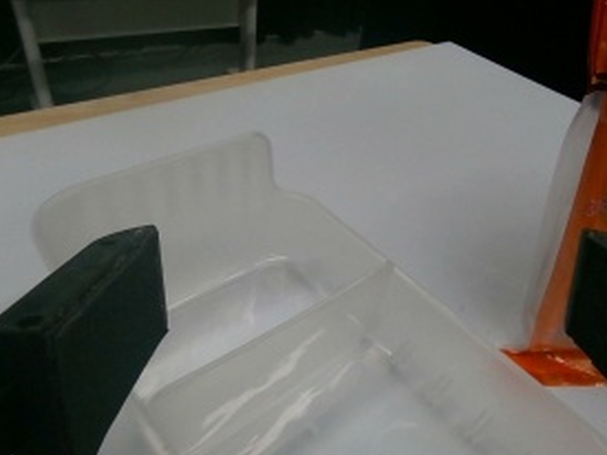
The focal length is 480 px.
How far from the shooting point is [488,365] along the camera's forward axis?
0.717 ft

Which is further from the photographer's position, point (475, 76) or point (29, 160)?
point (475, 76)

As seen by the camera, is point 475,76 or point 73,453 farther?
point 475,76

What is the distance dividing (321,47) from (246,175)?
2104 millimetres

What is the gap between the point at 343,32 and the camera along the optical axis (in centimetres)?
221.9

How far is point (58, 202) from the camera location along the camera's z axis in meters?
0.198

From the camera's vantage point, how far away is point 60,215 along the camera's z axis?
0.199 m

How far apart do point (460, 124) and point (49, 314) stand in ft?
1.584

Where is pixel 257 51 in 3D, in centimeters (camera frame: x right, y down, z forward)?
(-19.8, -75.7, 205.3)

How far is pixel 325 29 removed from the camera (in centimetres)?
216.9

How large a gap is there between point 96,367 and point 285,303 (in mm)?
217

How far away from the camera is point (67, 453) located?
0.213 ft

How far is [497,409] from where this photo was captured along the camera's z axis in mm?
221

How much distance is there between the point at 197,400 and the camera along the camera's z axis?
0.206m

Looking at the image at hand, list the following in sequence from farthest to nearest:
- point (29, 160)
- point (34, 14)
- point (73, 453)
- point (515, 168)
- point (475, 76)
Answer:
1. point (34, 14)
2. point (475, 76)
3. point (515, 168)
4. point (29, 160)
5. point (73, 453)

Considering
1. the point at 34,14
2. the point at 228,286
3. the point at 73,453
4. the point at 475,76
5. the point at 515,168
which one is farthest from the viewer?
the point at 34,14

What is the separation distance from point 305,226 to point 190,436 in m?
0.126

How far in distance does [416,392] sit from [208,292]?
0.129m

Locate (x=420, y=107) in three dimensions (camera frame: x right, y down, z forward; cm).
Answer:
(12.7, -13.0, 51.1)

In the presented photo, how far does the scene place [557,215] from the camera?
237 millimetres

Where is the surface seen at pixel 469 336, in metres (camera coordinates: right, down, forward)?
(0.078, 0.051, 0.223)

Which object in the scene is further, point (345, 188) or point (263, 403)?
point (345, 188)
